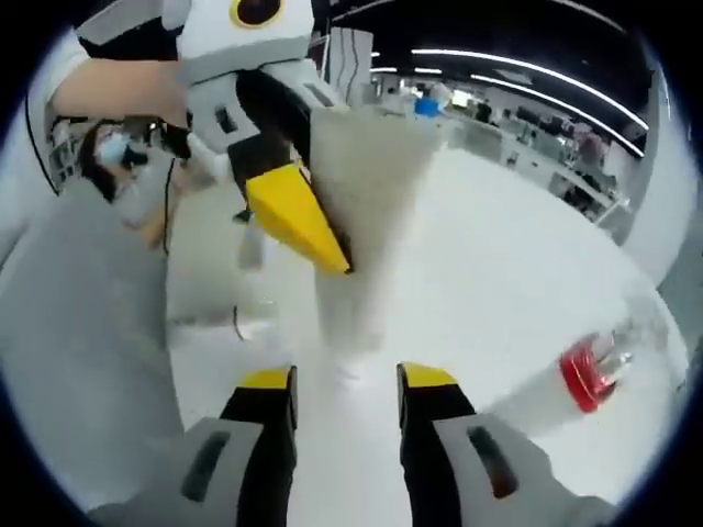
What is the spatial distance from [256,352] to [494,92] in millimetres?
5459

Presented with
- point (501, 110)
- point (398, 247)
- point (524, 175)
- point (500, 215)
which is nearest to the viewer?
point (398, 247)

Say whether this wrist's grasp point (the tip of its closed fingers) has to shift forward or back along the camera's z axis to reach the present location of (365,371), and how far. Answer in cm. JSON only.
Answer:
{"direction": "forward", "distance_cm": 6.1}

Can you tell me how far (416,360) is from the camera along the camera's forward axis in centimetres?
19.6

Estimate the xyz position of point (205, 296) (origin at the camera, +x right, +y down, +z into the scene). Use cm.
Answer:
(-17.2, 3.9, 24.4)

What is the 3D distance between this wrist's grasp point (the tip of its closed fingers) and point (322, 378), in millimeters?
77

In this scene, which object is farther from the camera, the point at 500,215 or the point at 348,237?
the point at 500,215

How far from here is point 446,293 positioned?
10.18 inches

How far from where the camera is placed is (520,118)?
2986mm

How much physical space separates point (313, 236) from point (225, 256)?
0.274 m

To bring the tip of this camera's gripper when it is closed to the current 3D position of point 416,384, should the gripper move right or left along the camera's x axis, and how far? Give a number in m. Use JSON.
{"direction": "right", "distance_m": 0.018}

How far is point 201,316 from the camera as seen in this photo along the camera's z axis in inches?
8.74

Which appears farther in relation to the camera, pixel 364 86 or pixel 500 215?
pixel 364 86

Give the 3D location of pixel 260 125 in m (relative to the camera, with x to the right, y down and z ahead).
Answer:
(-0.038, -0.062, 0.085)

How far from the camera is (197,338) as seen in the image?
20.1 centimetres

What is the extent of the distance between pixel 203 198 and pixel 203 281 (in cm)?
30.3

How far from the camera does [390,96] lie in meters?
2.922

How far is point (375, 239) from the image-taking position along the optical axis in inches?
3.16

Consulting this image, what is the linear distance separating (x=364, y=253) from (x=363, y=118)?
0.048 metres

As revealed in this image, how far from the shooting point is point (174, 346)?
0.620 ft

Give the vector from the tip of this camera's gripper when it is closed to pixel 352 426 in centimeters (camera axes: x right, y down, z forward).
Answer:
(-0.8, 7.2, 2.4)

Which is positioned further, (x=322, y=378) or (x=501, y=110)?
(x=501, y=110)

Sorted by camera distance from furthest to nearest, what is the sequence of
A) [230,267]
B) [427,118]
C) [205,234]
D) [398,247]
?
[427,118], [205,234], [230,267], [398,247]

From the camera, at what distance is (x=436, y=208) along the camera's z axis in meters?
0.424

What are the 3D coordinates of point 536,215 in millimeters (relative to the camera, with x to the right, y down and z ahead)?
(505, -131, 459)

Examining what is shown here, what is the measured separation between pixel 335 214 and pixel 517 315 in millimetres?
272

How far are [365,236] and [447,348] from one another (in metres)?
0.179
